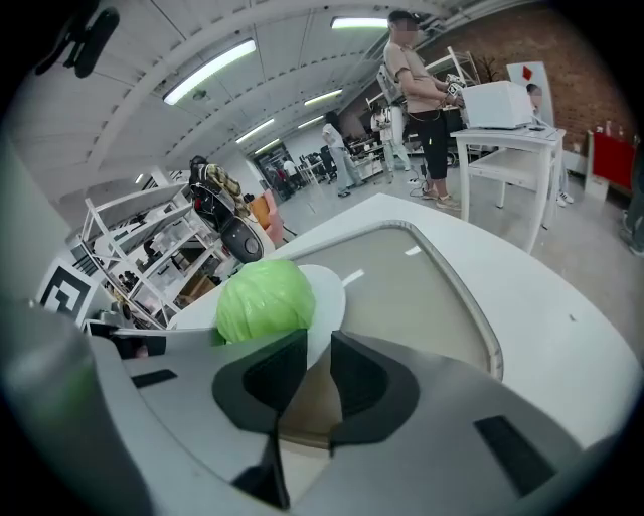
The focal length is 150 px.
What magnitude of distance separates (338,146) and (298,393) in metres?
3.137

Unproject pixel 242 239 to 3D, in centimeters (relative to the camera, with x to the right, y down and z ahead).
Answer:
(-64.3, -12.6, 115.9)

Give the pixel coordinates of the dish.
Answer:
[328, 292]

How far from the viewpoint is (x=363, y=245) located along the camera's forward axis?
8.63 inches

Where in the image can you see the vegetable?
(264, 296)

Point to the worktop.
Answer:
[562,323]

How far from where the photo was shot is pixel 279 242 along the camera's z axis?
194.5cm

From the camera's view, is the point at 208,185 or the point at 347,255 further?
the point at 208,185

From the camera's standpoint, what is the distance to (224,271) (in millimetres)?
2308

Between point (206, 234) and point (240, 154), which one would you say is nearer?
point (206, 234)

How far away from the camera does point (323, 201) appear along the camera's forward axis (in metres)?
3.289

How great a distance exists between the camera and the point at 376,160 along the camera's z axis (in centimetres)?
286.1

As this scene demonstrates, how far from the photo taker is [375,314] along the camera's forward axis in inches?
5.23

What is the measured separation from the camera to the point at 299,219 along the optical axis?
3.096 metres

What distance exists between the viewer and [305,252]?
0.276 m

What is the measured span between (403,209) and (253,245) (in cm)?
119.8

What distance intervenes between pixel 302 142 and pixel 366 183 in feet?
11.245

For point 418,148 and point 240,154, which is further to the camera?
point 240,154

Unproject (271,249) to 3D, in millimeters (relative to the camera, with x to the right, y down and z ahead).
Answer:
(-520, -56, 1548)

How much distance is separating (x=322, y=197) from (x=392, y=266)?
146.50 inches

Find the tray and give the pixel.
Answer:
[412, 287]
